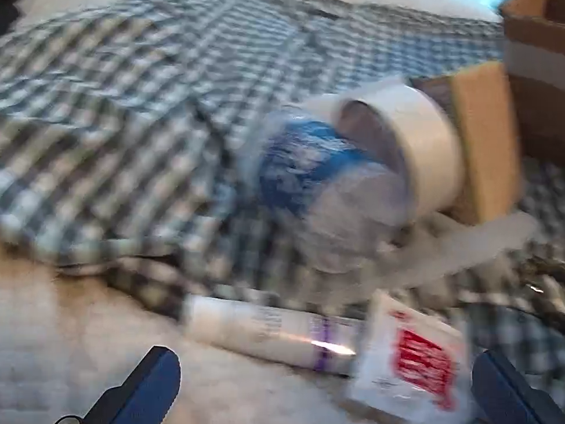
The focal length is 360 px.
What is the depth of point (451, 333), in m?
0.177
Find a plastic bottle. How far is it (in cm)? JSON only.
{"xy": [340, 203], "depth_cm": 15.5}
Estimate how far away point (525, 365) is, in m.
0.170
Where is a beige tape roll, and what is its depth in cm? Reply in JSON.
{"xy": [392, 119], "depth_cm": 15.4}
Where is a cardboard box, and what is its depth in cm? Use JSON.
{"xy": [473, 96], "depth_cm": 17.8}
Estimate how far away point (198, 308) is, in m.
0.147
